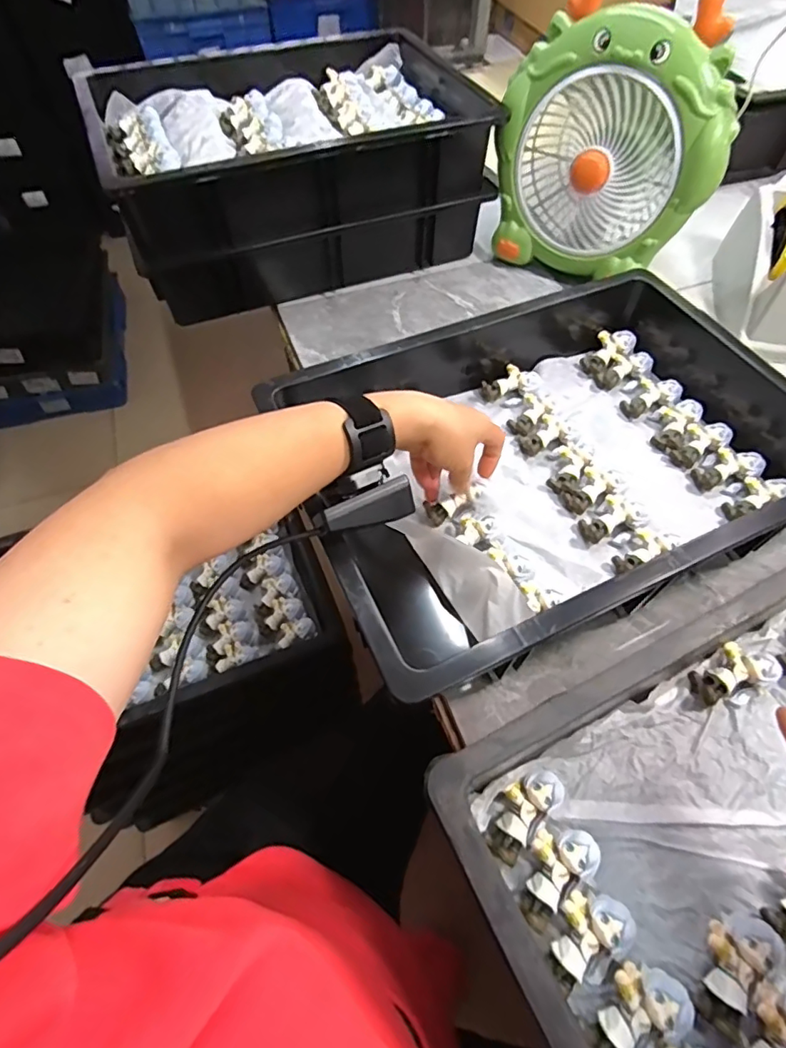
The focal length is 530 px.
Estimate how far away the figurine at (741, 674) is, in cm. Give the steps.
Endpoints: (689, 690), (775, 658)
Real size ≈ 7.1 cm
Size in pixels = sqrt((775 - 689)^2 + (690 - 658)^2) = 92 px
Depth = focal length * real size / size in pixels = 530 * 7.1 / 92 = 40.9 cm
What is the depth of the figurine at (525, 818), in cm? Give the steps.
Endpoints: (550, 771), (492, 853)
Real size ≈ 6.8 cm
Size in pixels = sqrt((550 - 492)^2 + (853 - 771)^2) = 100 px
Depth = focal length * real size / size in pixels = 530 * 6.8 / 100 = 36.0 cm
